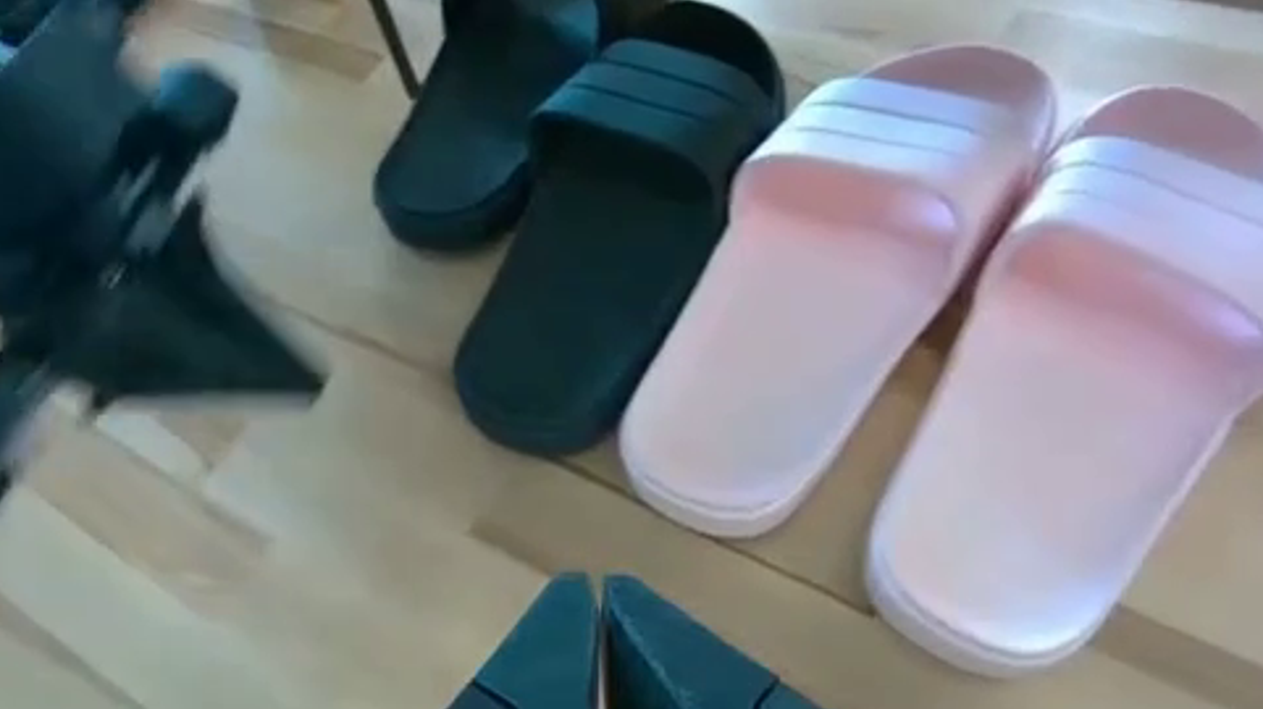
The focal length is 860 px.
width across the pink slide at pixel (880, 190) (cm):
9.4
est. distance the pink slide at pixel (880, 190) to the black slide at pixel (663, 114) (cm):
10.1
